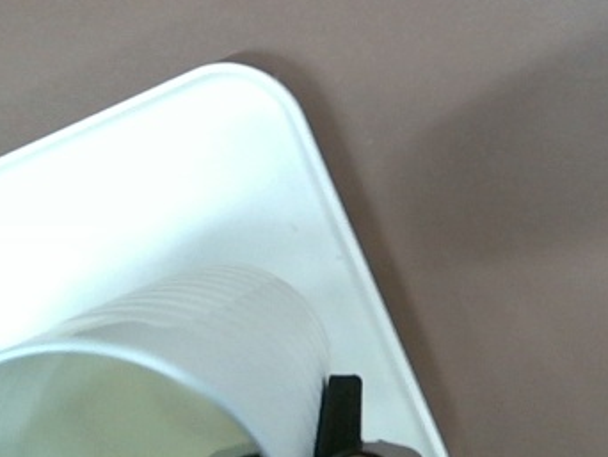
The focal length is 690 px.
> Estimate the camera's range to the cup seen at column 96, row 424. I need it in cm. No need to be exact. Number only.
19
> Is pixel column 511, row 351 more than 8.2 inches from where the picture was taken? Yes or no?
yes
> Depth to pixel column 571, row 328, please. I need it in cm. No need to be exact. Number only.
27
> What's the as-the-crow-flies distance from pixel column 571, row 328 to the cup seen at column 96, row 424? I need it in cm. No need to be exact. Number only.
18
